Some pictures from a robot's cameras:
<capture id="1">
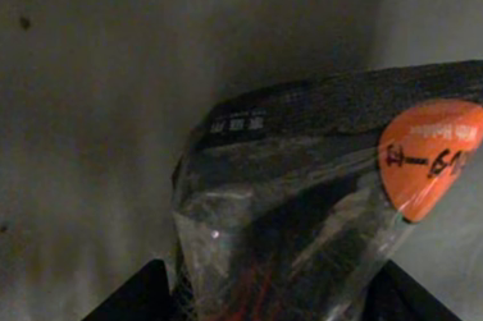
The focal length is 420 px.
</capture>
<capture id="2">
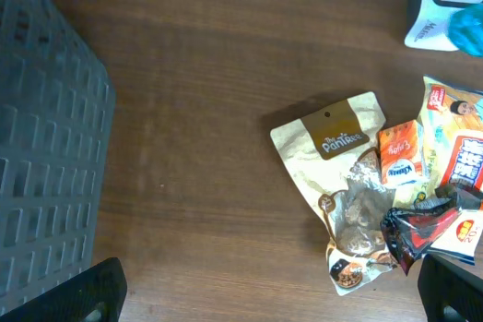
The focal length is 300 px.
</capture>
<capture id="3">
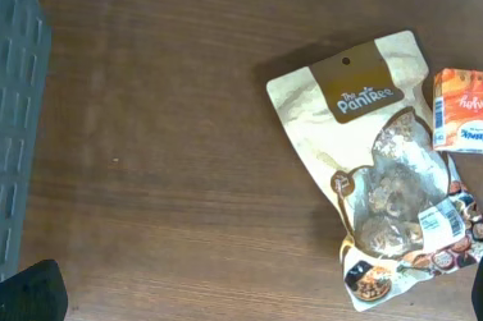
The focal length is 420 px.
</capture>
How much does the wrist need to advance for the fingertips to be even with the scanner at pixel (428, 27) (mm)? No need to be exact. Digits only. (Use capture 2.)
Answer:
350
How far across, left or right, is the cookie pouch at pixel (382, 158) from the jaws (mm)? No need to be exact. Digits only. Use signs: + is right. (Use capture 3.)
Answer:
99
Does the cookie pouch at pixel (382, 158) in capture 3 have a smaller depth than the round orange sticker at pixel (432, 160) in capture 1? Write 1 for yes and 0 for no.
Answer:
0
